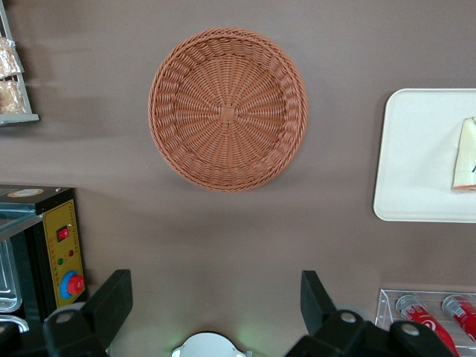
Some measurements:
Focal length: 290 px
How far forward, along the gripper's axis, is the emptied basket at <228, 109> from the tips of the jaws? 429 mm
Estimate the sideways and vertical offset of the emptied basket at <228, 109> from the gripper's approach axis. left by 8 mm, then up by 126 mm
